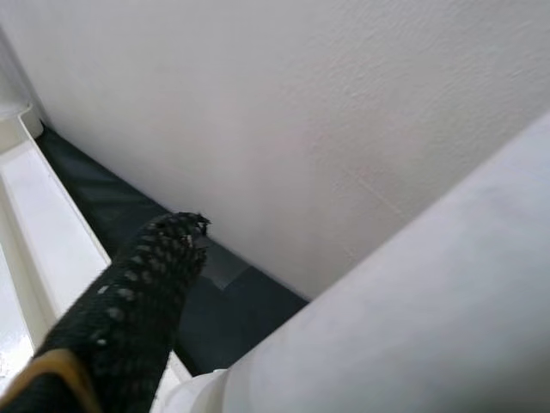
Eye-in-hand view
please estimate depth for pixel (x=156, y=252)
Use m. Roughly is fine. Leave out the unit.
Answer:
0.07
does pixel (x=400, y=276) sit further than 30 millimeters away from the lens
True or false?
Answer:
true
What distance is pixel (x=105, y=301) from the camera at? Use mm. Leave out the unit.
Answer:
66
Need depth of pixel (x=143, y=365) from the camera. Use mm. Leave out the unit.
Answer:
67
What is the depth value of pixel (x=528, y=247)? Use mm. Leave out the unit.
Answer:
42
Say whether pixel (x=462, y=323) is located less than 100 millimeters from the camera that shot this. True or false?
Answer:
true
